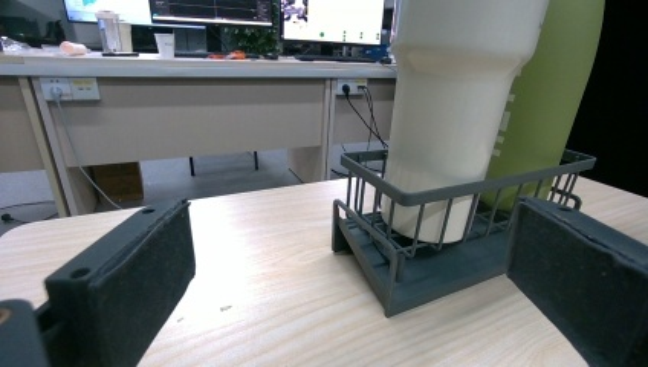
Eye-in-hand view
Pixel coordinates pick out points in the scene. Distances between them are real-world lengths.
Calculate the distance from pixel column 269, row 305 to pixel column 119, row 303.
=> 21.4 cm or so.
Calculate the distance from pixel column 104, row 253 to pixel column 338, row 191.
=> 41.6 cm or so.
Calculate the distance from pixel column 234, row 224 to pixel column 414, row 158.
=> 22.2 cm or so.
